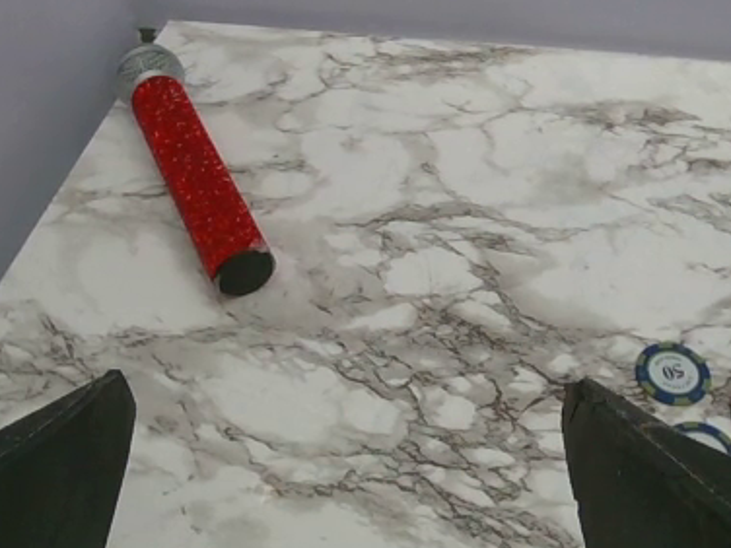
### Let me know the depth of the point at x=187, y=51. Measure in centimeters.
63.8

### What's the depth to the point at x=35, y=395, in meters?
0.423

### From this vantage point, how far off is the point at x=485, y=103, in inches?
22.6

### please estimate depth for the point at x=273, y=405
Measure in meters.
0.411

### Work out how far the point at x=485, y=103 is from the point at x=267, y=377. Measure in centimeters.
27.8

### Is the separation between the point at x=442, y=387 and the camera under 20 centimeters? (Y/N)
N

